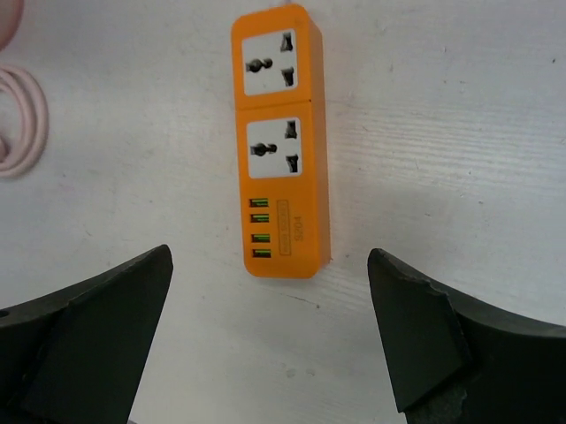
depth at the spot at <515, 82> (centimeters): 19
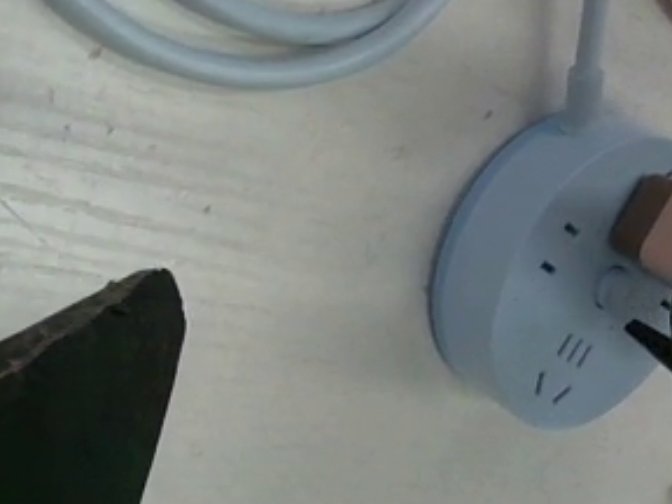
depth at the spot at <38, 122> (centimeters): 20
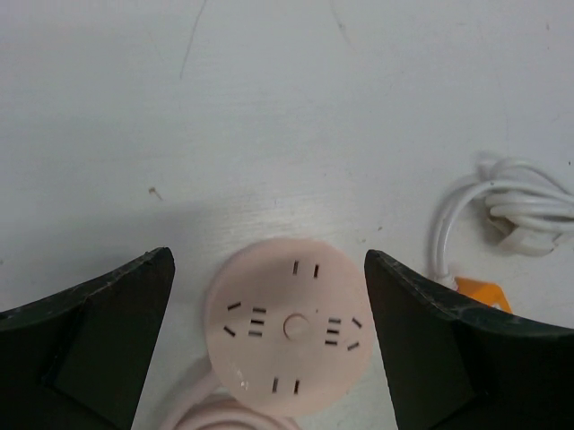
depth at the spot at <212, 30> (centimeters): 23
